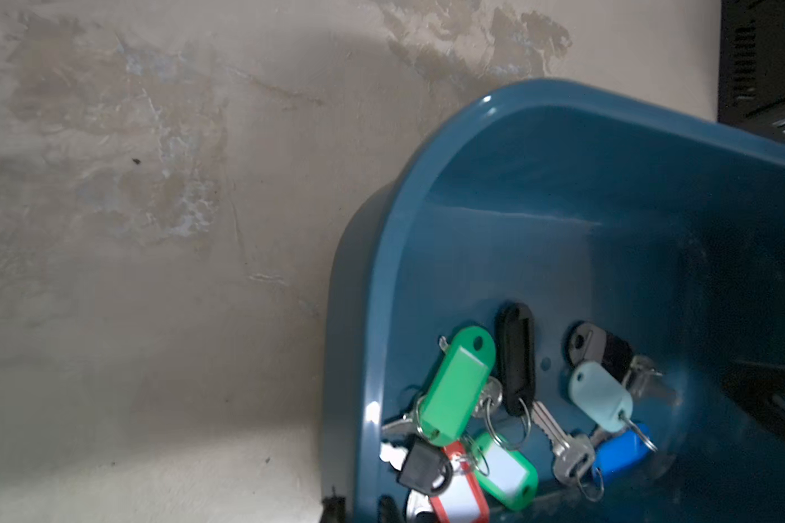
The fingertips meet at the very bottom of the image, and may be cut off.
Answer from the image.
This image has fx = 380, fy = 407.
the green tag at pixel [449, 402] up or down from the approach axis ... Down
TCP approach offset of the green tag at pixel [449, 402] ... 0.065 m
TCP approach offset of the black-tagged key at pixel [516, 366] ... 0.086 m
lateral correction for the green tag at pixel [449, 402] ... Right
